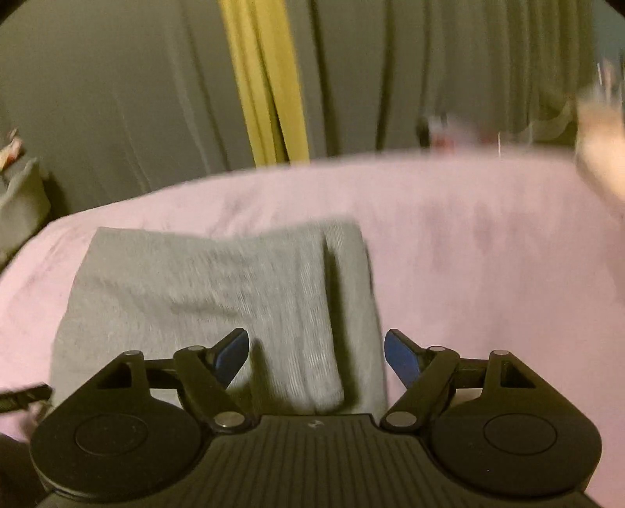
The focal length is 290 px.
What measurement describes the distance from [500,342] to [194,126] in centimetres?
120.6

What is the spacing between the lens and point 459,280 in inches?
10.07

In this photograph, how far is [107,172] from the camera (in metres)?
1.088

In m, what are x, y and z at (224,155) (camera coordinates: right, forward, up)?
(-0.387, 1.100, 0.464)

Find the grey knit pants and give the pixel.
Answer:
[219,296]

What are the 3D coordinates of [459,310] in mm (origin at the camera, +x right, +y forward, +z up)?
(125, 234, -37)

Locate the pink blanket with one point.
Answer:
[488, 266]

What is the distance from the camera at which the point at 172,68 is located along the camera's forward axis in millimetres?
818

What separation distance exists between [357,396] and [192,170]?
122.1 centimetres

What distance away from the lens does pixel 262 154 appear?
109.0cm

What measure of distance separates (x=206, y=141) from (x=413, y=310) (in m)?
1.118

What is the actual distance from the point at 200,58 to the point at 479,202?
1.053 metres

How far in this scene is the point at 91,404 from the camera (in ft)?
0.162

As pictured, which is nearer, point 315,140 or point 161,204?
point 161,204

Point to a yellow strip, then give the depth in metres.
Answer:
[270,93], 0.958 metres

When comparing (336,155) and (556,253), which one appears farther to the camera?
(336,155)

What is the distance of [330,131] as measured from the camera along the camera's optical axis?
1.056 m

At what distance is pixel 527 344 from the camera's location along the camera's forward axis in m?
0.190

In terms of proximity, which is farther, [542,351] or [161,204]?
[161,204]

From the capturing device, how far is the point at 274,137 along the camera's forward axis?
3.487ft
